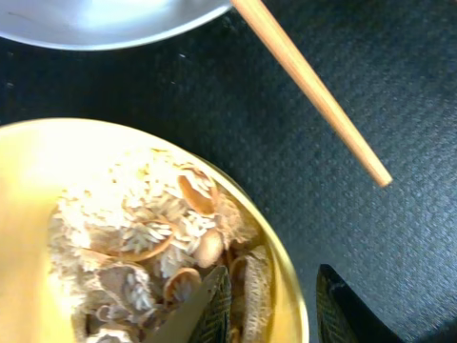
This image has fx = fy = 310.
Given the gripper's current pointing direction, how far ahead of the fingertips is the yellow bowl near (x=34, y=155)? roughly 0.021 metres
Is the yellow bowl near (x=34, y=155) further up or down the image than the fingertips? up
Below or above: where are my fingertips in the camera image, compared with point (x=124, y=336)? above
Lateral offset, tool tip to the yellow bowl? 0.077 metres left
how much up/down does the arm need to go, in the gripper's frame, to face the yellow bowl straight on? 0.033 metres up
